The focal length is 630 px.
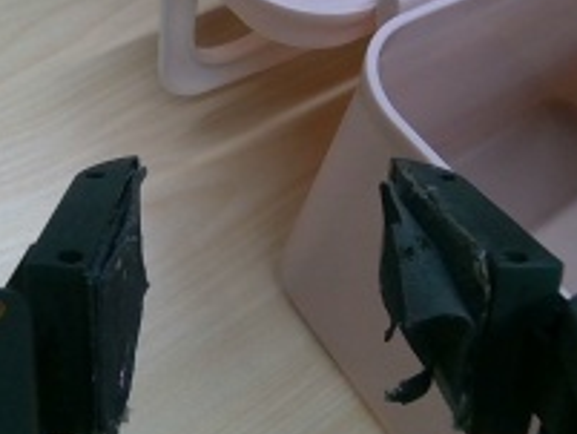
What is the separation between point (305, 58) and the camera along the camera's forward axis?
1.074ft

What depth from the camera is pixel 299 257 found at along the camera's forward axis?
9.14 inches

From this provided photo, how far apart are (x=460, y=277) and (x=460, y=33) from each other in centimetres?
13.2

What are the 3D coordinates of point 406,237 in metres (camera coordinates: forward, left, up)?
(0.098, -0.018, -0.003)

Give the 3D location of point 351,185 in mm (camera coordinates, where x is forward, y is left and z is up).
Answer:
(184, -18, 9)

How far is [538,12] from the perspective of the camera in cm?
22.6

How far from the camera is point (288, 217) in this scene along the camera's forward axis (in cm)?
27.9

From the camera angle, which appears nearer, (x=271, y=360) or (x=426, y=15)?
(x=426, y=15)

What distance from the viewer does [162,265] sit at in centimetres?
25.4

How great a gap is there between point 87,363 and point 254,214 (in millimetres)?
201

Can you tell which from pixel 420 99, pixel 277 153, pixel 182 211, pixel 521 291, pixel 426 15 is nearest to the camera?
pixel 521 291

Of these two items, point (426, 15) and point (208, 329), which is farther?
point (208, 329)

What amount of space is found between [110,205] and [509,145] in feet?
0.910

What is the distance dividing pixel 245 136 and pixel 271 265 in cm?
6.7

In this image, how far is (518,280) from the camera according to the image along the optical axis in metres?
0.079

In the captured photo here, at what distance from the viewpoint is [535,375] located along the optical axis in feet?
0.273

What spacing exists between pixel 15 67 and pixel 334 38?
6.98 inches

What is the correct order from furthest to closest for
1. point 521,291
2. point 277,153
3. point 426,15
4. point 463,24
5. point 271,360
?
point 277,153, point 271,360, point 463,24, point 426,15, point 521,291

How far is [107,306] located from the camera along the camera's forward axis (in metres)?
0.077

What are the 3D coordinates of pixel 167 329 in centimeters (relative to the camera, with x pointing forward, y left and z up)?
(24.2, 4.7, -4.4)

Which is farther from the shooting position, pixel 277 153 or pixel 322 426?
pixel 277 153

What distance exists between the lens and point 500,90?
0.277 meters
